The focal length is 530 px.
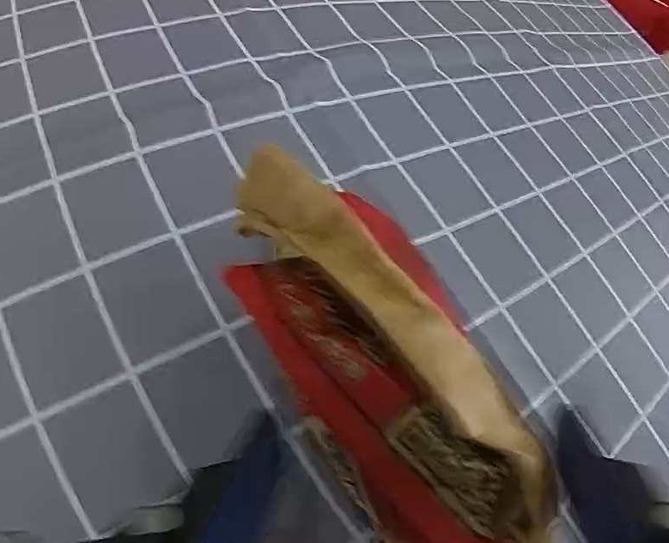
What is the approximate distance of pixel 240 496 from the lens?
0.304ft

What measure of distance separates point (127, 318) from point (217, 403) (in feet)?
0.126

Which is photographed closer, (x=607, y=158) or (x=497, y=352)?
(x=497, y=352)

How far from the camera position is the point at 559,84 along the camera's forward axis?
0.309 metres

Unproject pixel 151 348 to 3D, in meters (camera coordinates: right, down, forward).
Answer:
(-0.056, 0.023, 0.154)

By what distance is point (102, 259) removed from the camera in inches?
6.40

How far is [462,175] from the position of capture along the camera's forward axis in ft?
0.764

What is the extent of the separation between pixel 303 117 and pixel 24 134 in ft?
0.385

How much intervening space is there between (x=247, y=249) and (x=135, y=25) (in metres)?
0.132

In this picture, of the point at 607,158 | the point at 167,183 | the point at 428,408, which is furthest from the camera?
the point at 607,158

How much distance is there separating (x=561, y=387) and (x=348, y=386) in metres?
0.119

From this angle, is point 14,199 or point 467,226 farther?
point 467,226

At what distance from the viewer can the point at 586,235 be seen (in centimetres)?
24.1

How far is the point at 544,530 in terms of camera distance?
0.094 m

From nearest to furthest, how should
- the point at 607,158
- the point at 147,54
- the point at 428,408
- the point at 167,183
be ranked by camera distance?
the point at 428,408 → the point at 167,183 → the point at 147,54 → the point at 607,158

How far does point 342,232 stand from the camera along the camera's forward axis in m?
0.117

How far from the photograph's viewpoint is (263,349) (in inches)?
6.49

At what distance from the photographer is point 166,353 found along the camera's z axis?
15.5 cm

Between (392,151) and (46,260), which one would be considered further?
(392,151)

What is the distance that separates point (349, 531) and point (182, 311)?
8.4 centimetres

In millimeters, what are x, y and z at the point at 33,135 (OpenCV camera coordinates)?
(-117, -51, 175)

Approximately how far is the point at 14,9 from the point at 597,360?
321 mm

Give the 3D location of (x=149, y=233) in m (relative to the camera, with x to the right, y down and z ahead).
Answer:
(-0.063, -0.013, 0.173)
